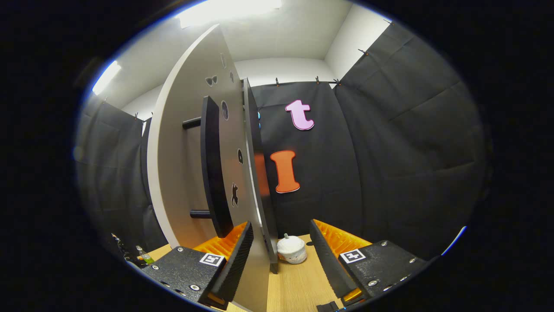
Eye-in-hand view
**Question:** I'd like the distance from the camera to the point at <226, 150>. Give it in inches. Just the number.
**Answer:** 10.2

**Question:** In this picture, how far from the camera is the point at <288, 62>? Give it in inches. Just the number.
**Answer:** 70.5

**Question:** Say the depth of the small white lidded jar at <291, 250>. Give it in inches. Just the number.
**Answer:** 18.8

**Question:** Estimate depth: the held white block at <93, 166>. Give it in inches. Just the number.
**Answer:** Not visible.

**Question:** Find the black handle and give the pixel.
**Answer:** <212, 169>

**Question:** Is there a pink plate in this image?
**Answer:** No.

